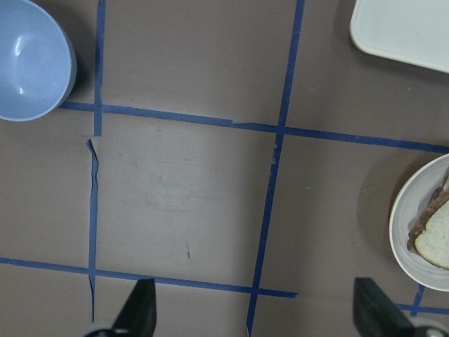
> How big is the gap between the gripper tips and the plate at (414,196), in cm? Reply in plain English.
Distance from the claw tips to the plate at (414,196) is estimated at 37.0 cm.
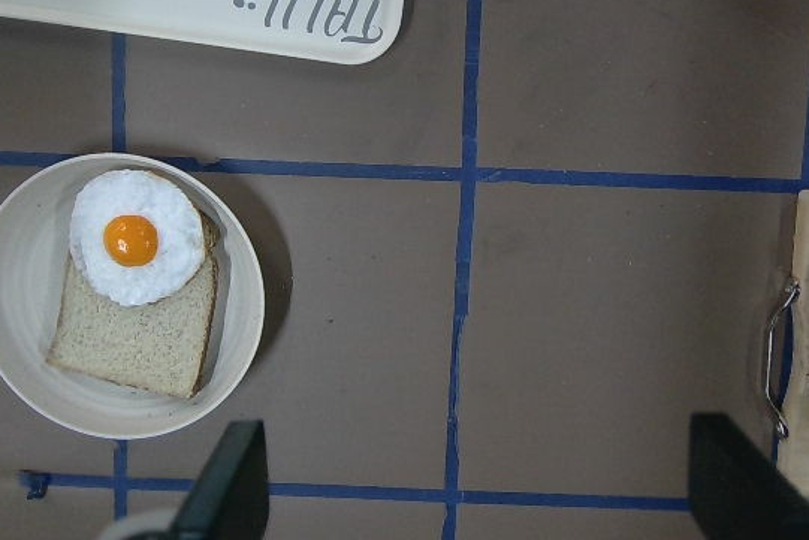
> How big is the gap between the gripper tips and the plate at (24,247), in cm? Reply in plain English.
Distance from the claw tips to the plate at (24,247) is estimated at 43.4 cm.
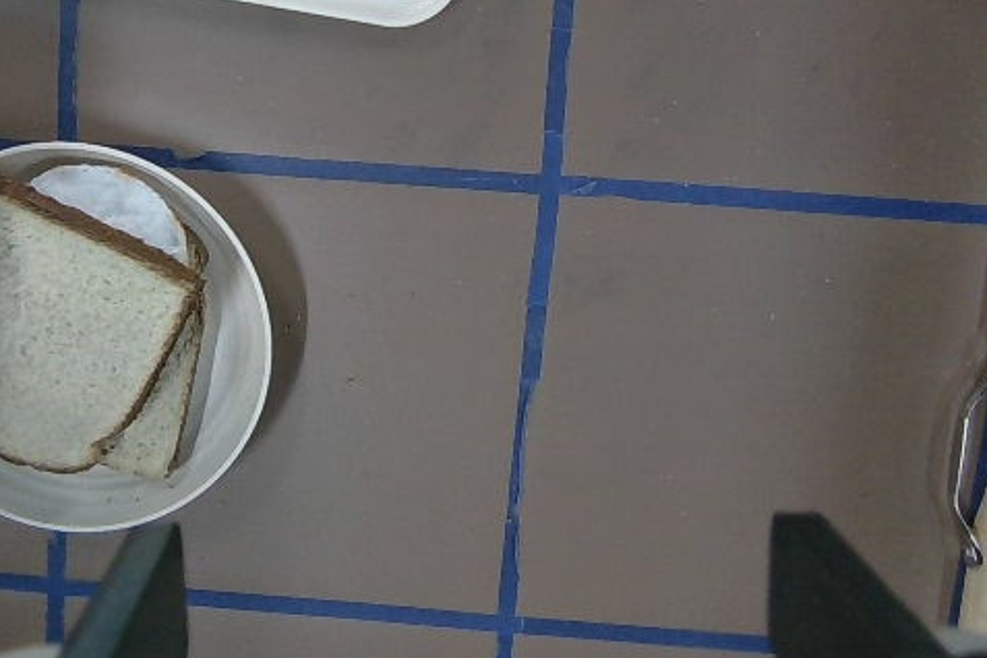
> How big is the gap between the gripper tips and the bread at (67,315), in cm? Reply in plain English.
Distance from the claw tips to the bread at (67,315) is estimated at 34.2 cm.
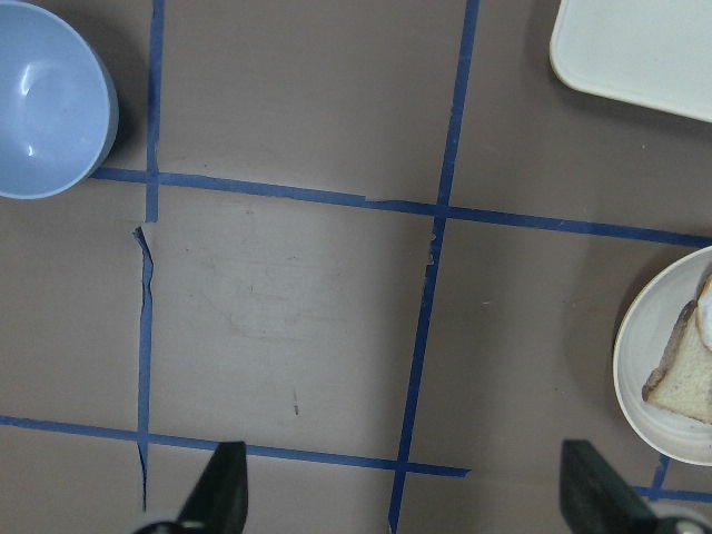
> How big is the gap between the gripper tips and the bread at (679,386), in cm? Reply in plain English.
Distance from the claw tips to the bread at (679,386) is estimated at 38.5 cm.
